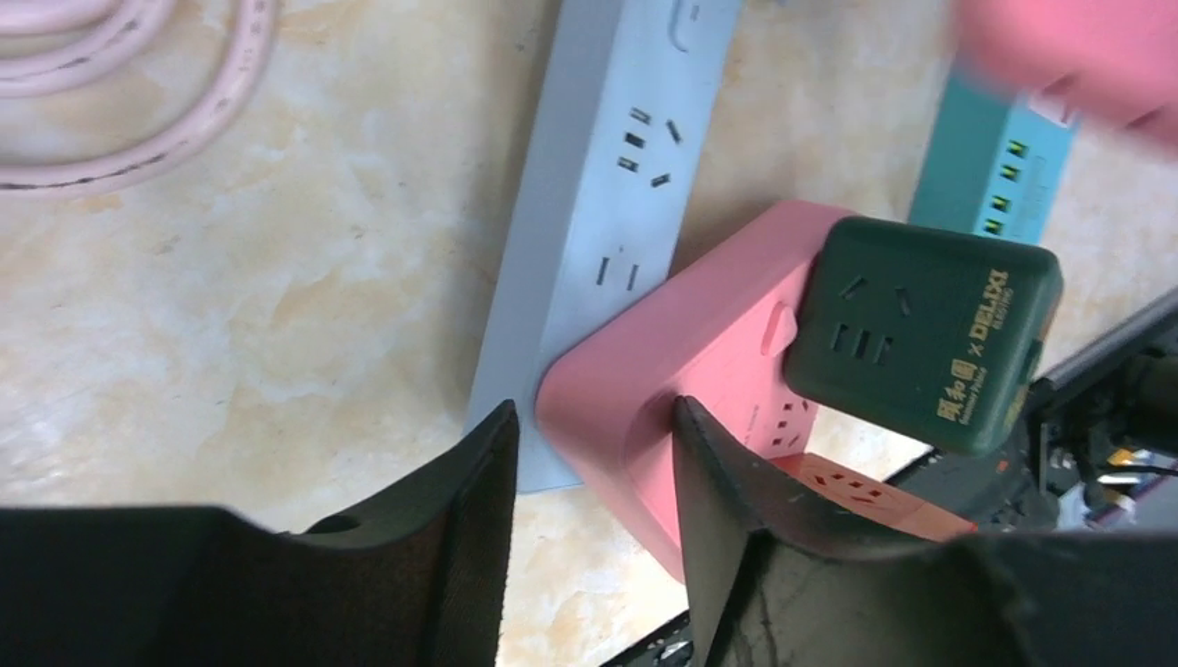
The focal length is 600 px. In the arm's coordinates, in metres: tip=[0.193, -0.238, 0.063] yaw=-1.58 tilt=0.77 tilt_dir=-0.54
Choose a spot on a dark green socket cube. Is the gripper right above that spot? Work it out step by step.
Dark green socket cube: pixel (930, 302)
Where the gripper would land: (599, 411)
Offset right in the image ~ 0.087 m
Offset up in the image ~ 0.026 m
Image right, in the arm's axes = (cos(yaw), sin(yaw)) = (cos(-1.58), sin(-1.58)) = (-0.009, -1.000)
Image up, in the arm's axes = (-sin(yaw), cos(yaw)) = (1.000, -0.009)
Move = offset right * image right + offset up * image up = 0.087 * (-0.009, -1.000) + 0.026 * (1.000, -0.009) = (0.025, -0.087) m
Target = tip + move = (0.193, -0.238) + (0.025, -0.087) = (0.218, -0.325) m
Length of the move = sqrt(0.025**2 + (-0.087)**2) = 0.091 m
Lined up (within 0.02 m)? 0.091 >= 0.02, so no
